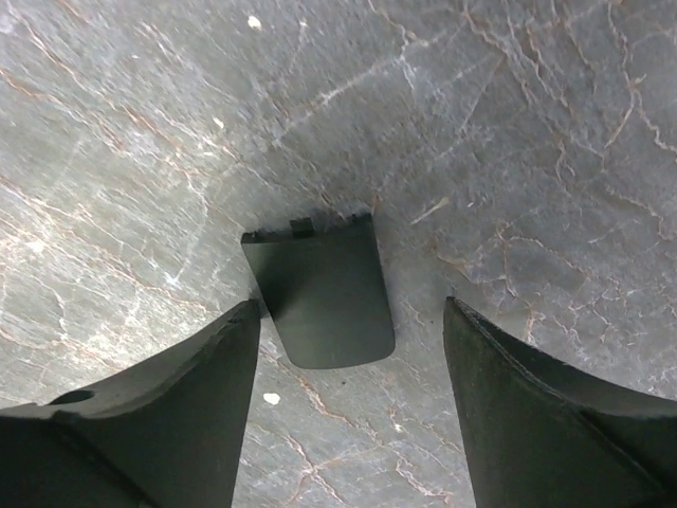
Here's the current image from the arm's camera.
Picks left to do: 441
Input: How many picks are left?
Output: There are 441 picks left to do.
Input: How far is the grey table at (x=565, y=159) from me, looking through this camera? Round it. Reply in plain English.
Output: That's 0.12 metres.
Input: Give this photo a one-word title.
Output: Gripper
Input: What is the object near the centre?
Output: a small black plastic cover
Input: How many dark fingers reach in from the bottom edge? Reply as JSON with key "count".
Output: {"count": 2}
